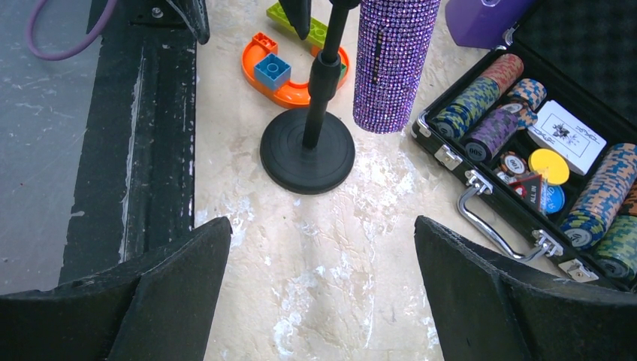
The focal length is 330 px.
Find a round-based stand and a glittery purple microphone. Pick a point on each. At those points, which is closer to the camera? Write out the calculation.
Round-based stand: at (308, 171), depth ≈ 36.0 cm
Glittery purple microphone: at (396, 20), depth ≈ 15.4 cm
Compare the depths: 15.4 < 36.0
Closer: glittery purple microphone
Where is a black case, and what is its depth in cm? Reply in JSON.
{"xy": [572, 39], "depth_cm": 42.8}
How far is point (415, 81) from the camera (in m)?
0.18
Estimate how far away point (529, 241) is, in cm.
37.3
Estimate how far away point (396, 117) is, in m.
0.19
